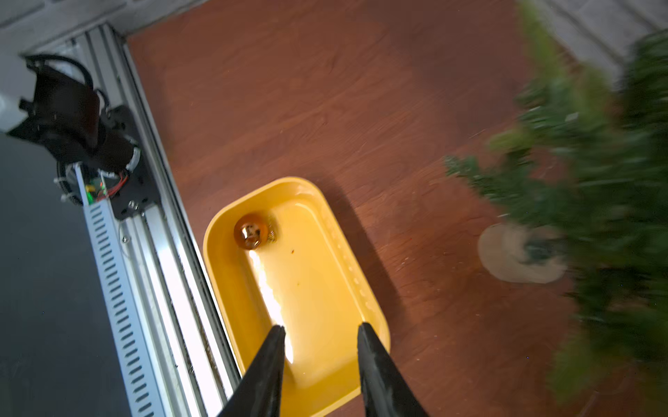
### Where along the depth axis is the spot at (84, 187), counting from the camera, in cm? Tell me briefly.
Roughly 37.0 cm from the viewpoint.

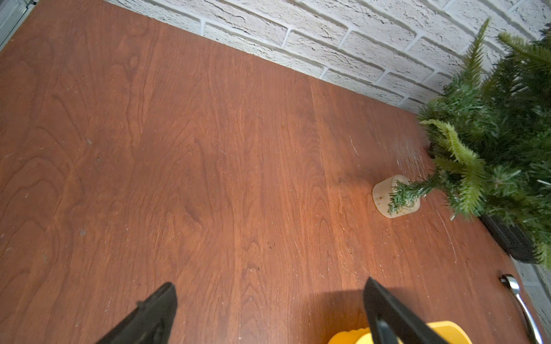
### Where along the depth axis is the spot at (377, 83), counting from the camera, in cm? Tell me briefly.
Roughly 55.9 cm from the viewpoint.

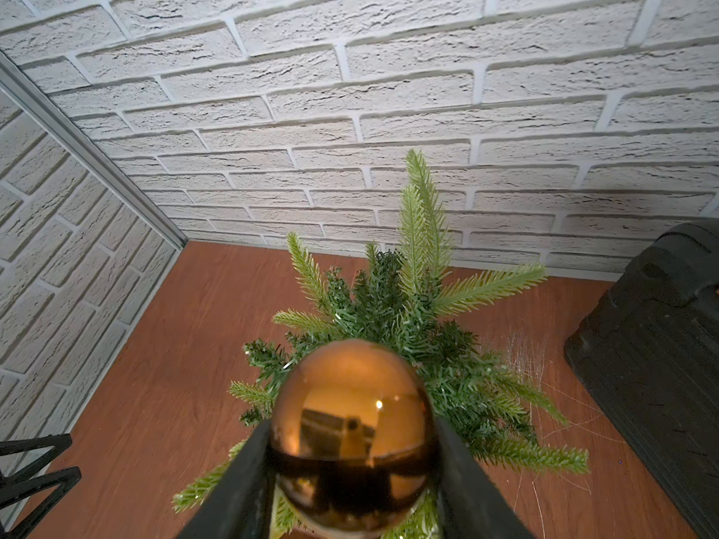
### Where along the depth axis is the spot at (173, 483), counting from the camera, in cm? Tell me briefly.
Roughly 52.6 cm from the viewpoint.

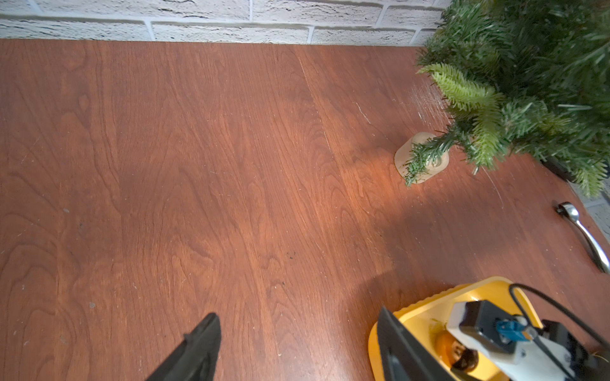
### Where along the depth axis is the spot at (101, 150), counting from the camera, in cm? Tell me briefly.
Roughly 30.0 cm from the viewpoint.

